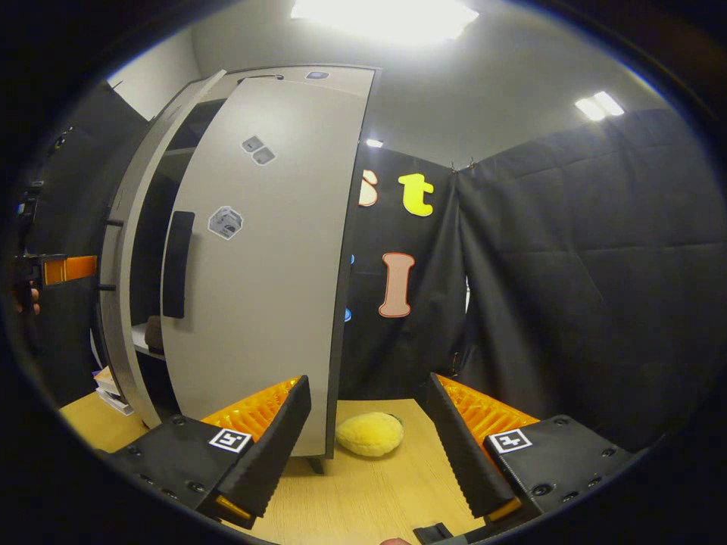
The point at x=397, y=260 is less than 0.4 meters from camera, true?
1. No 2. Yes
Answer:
1
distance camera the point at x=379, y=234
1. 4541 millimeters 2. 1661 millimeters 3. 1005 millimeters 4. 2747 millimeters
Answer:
3
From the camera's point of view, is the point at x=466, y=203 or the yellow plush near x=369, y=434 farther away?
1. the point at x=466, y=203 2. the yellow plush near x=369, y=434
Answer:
1
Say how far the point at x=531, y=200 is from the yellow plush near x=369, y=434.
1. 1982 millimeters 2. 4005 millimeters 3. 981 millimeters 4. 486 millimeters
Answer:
3
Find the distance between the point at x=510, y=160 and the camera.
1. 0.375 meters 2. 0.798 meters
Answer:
2
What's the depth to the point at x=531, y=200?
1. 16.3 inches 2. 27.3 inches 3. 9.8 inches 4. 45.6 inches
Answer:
2
